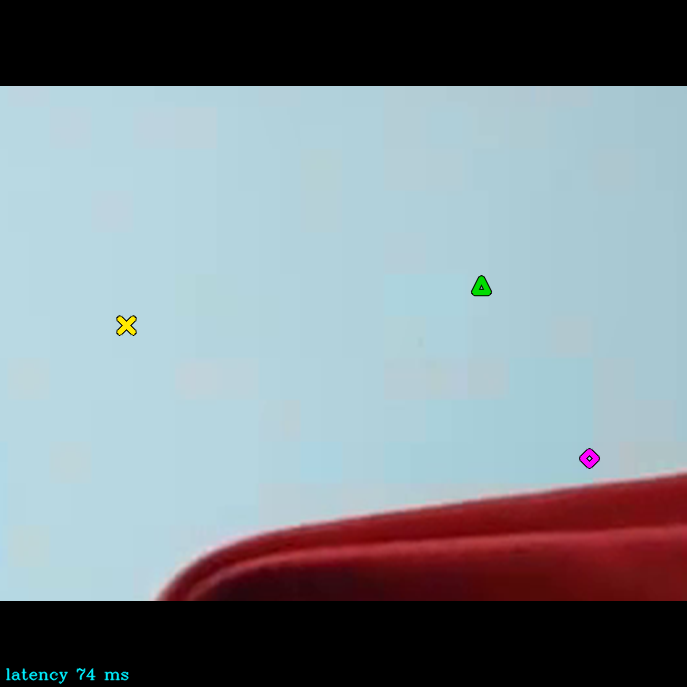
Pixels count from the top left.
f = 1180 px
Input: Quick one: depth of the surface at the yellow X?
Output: 475 mm
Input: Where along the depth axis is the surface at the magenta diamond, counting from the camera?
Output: 404 mm
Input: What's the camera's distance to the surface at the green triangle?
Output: 432 mm
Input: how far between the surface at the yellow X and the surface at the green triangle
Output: 143 mm
